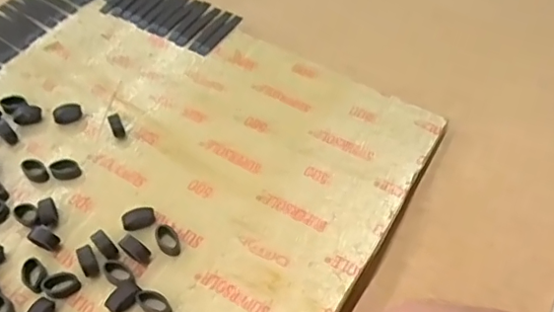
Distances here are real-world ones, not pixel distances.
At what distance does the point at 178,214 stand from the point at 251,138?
86 millimetres

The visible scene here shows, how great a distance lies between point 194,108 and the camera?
46.1 centimetres

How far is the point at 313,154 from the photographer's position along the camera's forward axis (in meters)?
0.429

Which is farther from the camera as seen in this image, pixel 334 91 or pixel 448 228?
pixel 334 91

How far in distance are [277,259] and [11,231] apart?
7.34 inches

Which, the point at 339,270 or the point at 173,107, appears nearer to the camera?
the point at 339,270

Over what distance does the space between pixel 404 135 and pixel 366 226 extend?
9.3cm

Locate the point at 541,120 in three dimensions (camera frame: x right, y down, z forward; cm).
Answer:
(21.5, -2.8, 45.7)

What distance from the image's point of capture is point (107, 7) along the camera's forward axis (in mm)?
536

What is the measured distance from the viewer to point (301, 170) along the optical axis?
1.377ft

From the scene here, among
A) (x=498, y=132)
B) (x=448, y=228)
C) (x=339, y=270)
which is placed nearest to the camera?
(x=339, y=270)

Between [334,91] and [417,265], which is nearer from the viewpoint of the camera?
[417,265]

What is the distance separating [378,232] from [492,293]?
8.3 cm

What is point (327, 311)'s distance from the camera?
0.349m

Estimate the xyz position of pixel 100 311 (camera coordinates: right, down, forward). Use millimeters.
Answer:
(-111, 98, 354)

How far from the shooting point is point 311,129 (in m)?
0.447

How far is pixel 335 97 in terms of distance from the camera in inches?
18.46

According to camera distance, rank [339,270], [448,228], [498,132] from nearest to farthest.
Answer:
[339,270], [448,228], [498,132]

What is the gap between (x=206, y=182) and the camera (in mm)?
415

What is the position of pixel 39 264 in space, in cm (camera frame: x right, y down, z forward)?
(-15.6, 7.1, 37.0)

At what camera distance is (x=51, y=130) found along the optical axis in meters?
0.450

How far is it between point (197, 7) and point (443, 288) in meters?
0.340

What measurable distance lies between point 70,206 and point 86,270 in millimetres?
59
